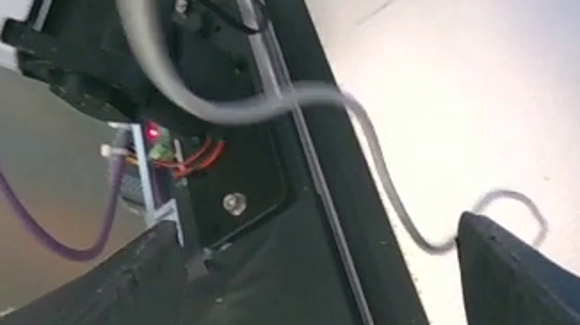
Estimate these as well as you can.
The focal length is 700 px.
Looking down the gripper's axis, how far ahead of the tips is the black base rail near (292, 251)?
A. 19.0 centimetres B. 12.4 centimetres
B
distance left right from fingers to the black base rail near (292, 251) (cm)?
Left: 1.9 centimetres
